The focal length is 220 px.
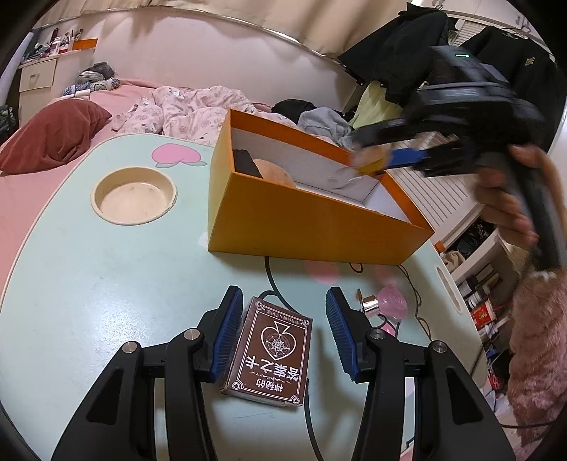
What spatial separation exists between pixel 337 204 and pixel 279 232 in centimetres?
4.6

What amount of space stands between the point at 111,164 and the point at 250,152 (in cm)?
15.6

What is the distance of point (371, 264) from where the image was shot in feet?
0.768

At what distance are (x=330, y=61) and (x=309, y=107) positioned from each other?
1.272 feet

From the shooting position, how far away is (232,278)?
0.146 m

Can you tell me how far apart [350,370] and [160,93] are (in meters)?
1.068

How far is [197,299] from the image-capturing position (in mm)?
124

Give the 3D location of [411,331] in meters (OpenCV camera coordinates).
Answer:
(0.134, 0.097, 0.184)

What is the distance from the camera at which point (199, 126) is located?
20.50 inches

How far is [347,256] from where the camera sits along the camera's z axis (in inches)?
8.14

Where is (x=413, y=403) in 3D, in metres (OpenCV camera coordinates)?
(0.108, 0.137, 0.117)

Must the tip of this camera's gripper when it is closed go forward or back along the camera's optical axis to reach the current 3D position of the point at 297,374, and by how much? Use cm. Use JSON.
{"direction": "back", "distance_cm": 3.6}

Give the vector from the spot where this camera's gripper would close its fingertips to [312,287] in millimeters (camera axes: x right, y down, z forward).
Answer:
(24, 5, 43)

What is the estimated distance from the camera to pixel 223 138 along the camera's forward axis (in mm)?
155

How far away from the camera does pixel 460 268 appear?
60.9 centimetres

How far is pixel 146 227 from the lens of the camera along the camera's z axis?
140 millimetres

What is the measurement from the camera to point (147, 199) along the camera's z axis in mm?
167

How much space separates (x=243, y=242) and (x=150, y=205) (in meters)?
0.093

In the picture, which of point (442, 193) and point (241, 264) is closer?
point (241, 264)

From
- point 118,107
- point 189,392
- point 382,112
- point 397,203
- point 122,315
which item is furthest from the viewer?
point 382,112

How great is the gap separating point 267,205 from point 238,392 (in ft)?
0.349

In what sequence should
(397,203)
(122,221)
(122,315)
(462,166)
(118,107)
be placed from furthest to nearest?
(118,107), (397,203), (462,166), (122,221), (122,315)

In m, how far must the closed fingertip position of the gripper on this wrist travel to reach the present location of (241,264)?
0.044

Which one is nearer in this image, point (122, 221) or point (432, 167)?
point (122, 221)

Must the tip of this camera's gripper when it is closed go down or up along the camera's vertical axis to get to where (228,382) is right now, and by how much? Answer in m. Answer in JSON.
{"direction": "down", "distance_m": 0.030}

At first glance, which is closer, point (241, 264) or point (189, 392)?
point (189, 392)

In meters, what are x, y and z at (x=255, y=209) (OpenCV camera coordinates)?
(-0.017, -0.018, 0.134)
